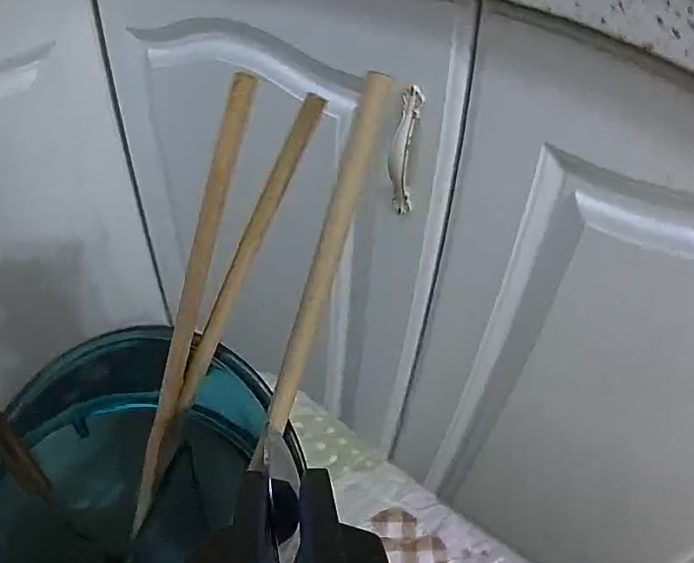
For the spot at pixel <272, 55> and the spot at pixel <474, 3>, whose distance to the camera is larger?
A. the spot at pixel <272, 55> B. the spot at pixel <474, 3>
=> A
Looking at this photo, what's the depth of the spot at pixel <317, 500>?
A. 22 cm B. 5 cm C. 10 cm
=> C
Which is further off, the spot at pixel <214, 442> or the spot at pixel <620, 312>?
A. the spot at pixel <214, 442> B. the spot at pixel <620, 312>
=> B
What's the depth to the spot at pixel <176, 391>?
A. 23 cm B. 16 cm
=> B
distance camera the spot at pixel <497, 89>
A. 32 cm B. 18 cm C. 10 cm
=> A
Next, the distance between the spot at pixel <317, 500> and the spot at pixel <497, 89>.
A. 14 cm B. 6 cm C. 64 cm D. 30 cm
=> D
